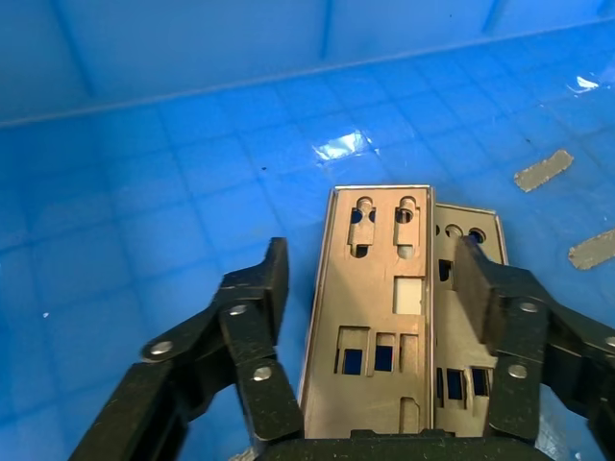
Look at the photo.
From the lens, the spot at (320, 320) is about 16 centimeters away.
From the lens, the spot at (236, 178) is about 20 centimeters away.
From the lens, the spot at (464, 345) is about 15 centimeters away.
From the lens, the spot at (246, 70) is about 23 centimeters away.
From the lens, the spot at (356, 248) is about 18 centimeters away.
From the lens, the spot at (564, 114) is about 25 centimeters away.
